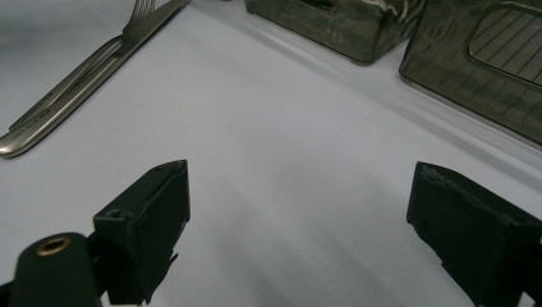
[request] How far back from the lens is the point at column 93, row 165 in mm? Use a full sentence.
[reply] The range from the camera to the point at column 93, row 165 is 165 mm.
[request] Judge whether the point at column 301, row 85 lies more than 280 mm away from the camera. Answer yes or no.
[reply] No
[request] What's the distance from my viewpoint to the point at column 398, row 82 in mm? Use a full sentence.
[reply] Measured from the camera, the point at column 398, row 82 is 198 mm away.
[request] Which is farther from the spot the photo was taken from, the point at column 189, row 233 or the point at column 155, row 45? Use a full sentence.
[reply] Out of the point at column 189, row 233 and the point at column 155, row 45, the one further from the camera is the point at column 155, row 45.
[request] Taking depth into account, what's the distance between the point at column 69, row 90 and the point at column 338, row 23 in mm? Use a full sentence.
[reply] The vector from the point at column 69, row 90 to the point at column 338, row 23 has a length of 208 mm.
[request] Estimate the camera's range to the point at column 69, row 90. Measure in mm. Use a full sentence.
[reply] In this image, the depth of the point at column 69, row 90 is roughly 208 mm.
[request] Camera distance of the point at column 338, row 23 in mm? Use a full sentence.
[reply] From where the picture was taken, the point at column 338, row 23 is about 207 mm away.
